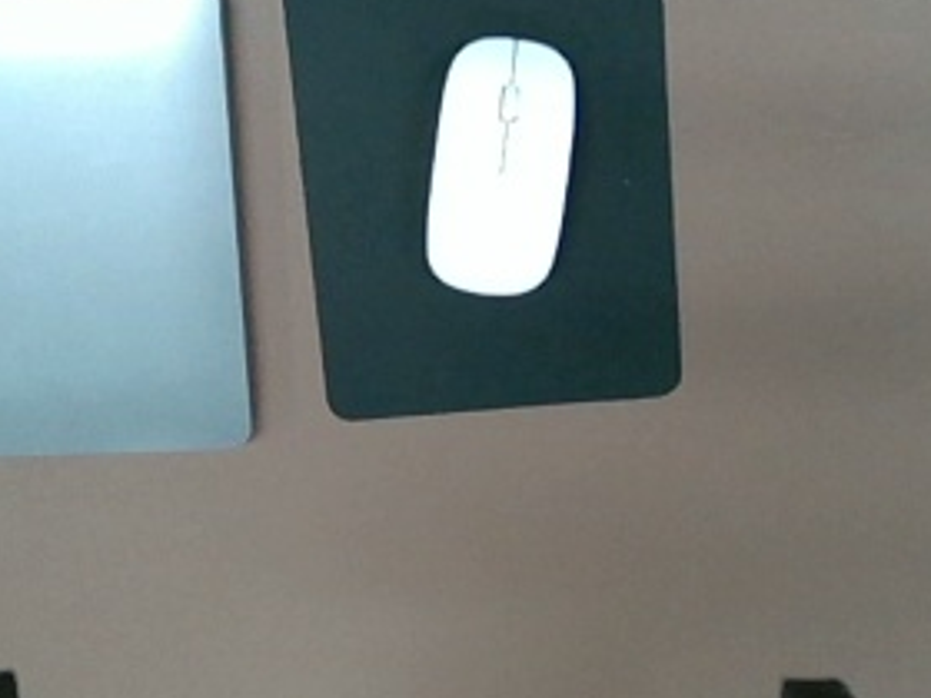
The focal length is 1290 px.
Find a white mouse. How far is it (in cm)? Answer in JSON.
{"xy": [503, 151], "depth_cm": 54.8}
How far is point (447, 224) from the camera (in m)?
0.55
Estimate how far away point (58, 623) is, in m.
0.62
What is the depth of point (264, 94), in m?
0.57
